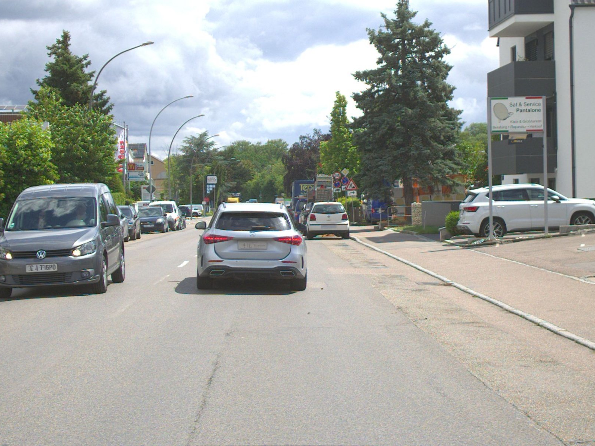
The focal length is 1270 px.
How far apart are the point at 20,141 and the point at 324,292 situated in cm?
3108

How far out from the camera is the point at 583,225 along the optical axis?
36.4 m

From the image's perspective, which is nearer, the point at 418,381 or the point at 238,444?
the point at 238,444

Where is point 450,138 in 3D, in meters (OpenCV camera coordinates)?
(7.74, -4.27, 64.71)

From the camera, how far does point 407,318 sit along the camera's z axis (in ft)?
53.5

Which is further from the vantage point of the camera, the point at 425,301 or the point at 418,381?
the point at 425,301

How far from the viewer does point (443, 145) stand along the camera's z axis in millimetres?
63883

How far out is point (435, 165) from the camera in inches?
2503

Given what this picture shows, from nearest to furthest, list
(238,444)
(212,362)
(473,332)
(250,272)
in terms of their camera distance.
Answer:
(238,444) < (212,362) < (473,332) < (250,272)

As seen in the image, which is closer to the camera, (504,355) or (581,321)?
(504,355)

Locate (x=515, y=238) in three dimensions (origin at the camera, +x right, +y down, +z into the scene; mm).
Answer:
(6235, 430, 36503)

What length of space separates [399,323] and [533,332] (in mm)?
1722

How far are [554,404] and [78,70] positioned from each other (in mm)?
71688

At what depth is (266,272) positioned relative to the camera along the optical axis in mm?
19722

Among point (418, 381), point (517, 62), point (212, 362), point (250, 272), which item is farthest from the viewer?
point (517, 62)

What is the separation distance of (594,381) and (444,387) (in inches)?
53.8

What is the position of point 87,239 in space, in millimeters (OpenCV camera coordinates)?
(-3360, 262, 20310)

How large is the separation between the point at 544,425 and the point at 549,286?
12505 millimetres

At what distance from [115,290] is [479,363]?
10.1 m

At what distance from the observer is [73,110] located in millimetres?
65844

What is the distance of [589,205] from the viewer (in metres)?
37.2

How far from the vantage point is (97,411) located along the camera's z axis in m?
9.27

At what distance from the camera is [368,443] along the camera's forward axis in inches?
321
